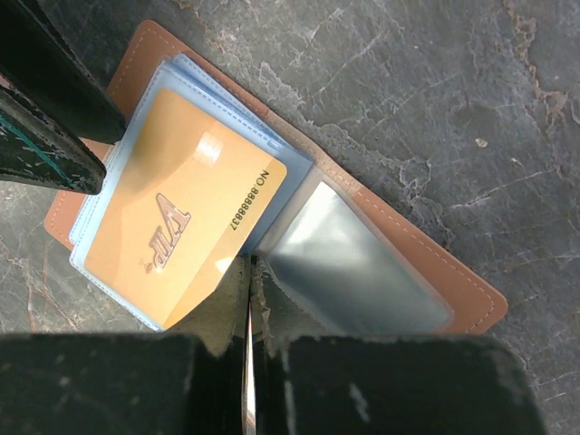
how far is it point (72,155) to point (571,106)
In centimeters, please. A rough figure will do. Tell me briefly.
approx 15 centimetres
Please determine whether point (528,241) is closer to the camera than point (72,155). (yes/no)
No
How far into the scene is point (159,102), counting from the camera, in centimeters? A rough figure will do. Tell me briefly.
Maybe 13 centimetres.
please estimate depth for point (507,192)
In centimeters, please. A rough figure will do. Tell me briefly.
About 13 centimetres from the camera.
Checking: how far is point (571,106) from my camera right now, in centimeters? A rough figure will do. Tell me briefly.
I'd estimate 13 centimetres.
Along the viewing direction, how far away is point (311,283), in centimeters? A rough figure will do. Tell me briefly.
It's roughly 15 centimetres from the lens.
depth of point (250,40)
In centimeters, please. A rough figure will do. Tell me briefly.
14 centimetres.
